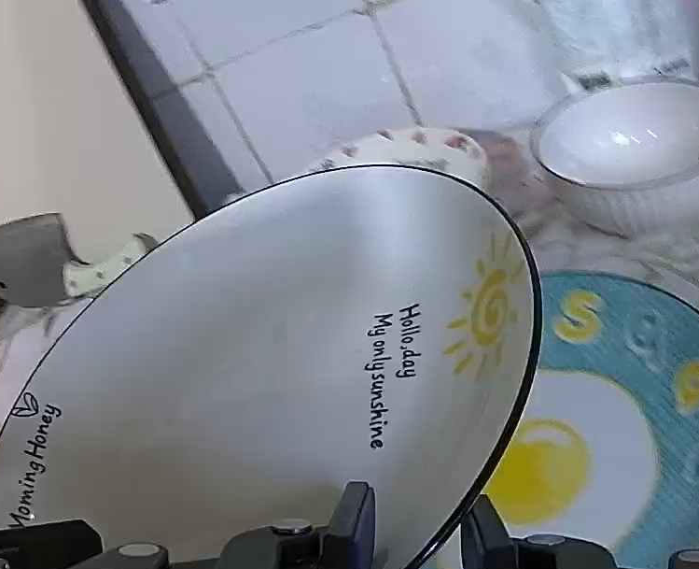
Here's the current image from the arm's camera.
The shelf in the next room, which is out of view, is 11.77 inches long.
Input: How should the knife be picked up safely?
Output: Hold it by its handle and keep clear of the blade.
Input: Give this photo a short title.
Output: Gripper holding up tilted dish
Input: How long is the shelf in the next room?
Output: 11.77 inches
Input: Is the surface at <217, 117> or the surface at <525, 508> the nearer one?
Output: surface at <525, 508>
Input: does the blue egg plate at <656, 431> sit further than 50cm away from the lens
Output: no
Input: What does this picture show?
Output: A gripper holds a tilted white dish with a dark rim and printed words, with a fried-egg design, a white bowl and a knife around it.
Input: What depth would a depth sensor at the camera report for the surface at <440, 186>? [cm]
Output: 22
